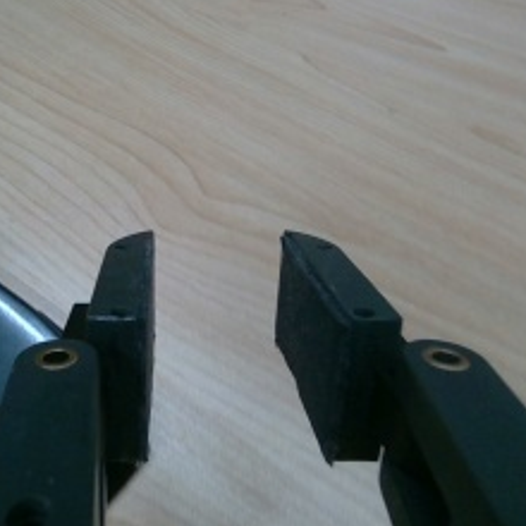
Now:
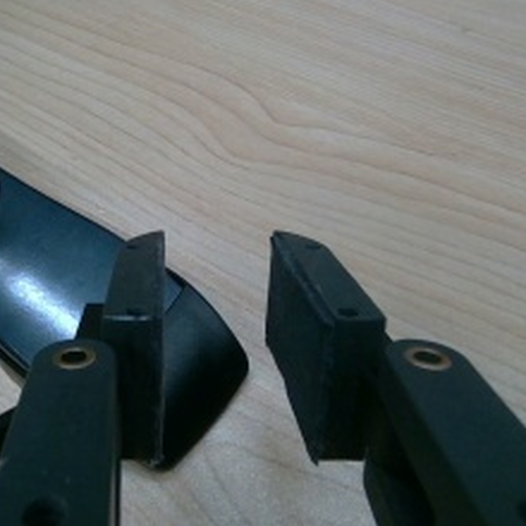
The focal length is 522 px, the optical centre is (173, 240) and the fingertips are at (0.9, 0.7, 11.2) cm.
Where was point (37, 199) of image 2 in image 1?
out of view
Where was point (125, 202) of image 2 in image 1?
[55, 270]
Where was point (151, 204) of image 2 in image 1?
[79, 274]
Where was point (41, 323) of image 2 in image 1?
out of view
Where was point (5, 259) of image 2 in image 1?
out of view
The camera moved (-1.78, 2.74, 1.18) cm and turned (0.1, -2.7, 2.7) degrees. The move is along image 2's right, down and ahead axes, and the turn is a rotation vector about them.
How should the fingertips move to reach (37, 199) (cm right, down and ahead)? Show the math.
Same point in image 1: out of view, so can't triangulate
Estimated depth ≈ 17.2 cm
Right of the camera = (x − centre x) × depth / focal length = (37 − 173) × 17.2 / 522 = -4.5 cm
Down from the camera = (y − centre y) × depth / focal length = (199 − 240) × 17.2 / 522 = -1.4 cm
Offset = (right, down, depth) − fingertips = (-4.5, -1.4, 17.2) − (0.9, 0.7, 11.2) = (-5.4, -2.1, 6.0) cm
Is that point where the fingertips would close? no
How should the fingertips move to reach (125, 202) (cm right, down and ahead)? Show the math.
Same point in image 1: (55, 270)
Lens distortion: small
With the camera's turn undone = (55, 270) rotated by (-0.1, 2.7, -2.7) degrees = (82, 276)
Shift in y = 276 − 202 = 74 px
Pixels from centre = 276 − 240 = 36 px
Depth = (focal length × move down − pixels from centre × move ahead) / shift = (522 × 2.74 − 36 × 1.18) / 74 = (1430.28 − 42.48) / 74 = 1387.8 / 74 = 18.8 cm
Right of the camera = (x − centre x) × depth / focal length = (125 − 173) × 18.8 / 522 = -1.7 cm
Down from the camera = (y − centre y) × depth / focal length = (202 − 240) × 18.8 / 522 = -1.4 cm
Offset = (right, down, depth) − fingertips = (-1.7, -1.4, 18.8) − (0.9, 0.7, 11.2) = (-2.6, -2.1, 7.6) cm
Is that point where the fingertips would close? no
